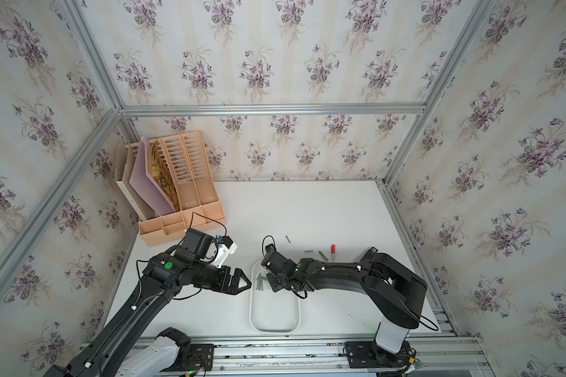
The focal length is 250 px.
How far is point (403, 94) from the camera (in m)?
0.949
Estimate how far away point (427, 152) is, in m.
1.010
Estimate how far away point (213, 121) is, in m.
1.039
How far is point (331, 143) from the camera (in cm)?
113.0
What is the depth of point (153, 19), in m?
0.763
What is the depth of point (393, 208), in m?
1.160
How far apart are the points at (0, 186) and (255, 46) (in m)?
0.797
